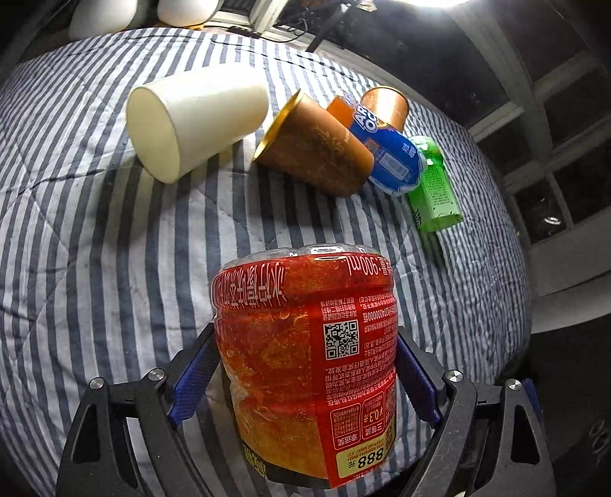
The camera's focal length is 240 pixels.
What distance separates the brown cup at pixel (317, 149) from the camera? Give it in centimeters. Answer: 15.7
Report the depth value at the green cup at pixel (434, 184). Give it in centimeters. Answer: 24.1
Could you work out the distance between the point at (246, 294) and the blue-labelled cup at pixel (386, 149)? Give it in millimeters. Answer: 199
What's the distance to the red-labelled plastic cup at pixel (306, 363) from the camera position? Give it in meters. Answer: 0.075
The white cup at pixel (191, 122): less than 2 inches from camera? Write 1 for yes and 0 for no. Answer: 0
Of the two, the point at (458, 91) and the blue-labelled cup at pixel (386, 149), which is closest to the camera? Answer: blue-labelled cup at pixel (386, 149)
